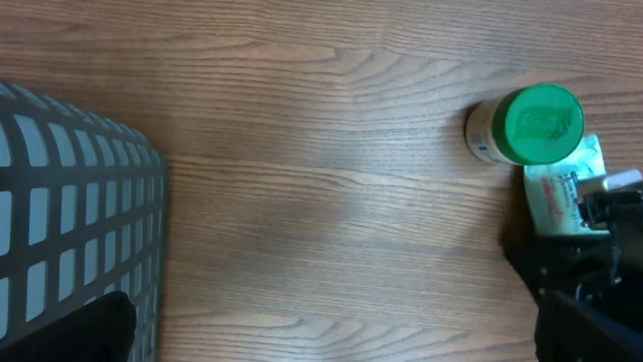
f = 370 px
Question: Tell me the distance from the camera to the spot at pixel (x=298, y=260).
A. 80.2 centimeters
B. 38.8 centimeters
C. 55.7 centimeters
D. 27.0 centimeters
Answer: B

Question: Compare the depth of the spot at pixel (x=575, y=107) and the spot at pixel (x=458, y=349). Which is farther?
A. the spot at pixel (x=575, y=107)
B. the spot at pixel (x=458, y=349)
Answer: B

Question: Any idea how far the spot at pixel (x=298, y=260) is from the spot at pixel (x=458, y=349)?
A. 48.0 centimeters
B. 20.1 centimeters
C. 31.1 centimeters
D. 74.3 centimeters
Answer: B

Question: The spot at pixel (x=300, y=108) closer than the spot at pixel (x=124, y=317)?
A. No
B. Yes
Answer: A

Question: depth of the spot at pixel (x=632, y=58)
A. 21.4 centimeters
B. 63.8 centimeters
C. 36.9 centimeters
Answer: C

